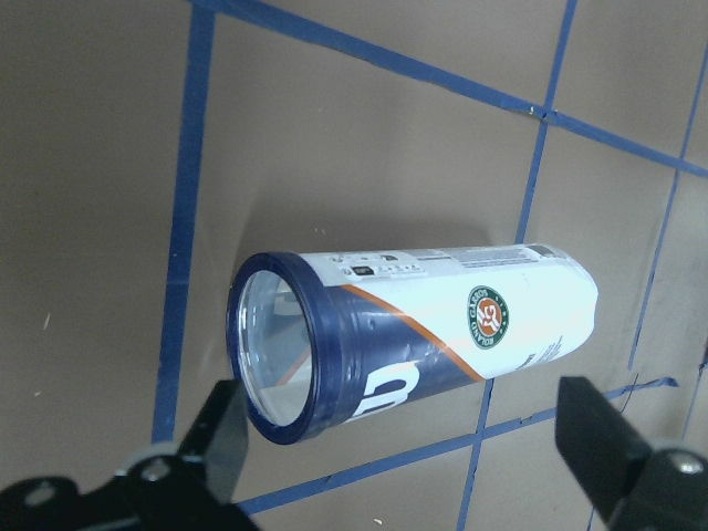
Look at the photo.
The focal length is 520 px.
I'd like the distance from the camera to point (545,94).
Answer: 0.353 m
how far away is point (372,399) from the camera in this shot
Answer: 0.206 m
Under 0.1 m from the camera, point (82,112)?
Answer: no
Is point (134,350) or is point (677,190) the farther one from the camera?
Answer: point (677,190)
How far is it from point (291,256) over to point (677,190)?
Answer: 0.471 m
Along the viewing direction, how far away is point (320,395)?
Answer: 0.186 m
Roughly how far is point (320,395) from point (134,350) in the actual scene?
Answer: 0.087 m
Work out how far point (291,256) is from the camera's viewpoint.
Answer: 0.208 m
